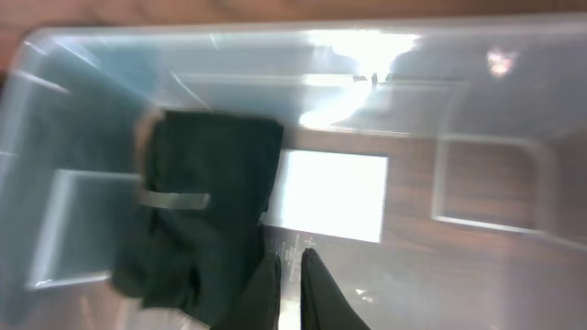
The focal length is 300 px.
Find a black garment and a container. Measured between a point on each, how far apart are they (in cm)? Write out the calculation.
Black garment: pixel (190, 256), depth ≈ 24.1 cm
Container: pixel (428, 109), depth ≈ 21.0 cm
Difference in the image plane ≈ 21.2 cm
Depth difference = 24.1 − 21.0 = 3.1 cm
Total distance = √(difference in the image plane² + depth difference²) = √(21.2² + 3.1²) = 21.4 cm
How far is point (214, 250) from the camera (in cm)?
23.5
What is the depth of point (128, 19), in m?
0.376
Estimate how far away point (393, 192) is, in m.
0.253
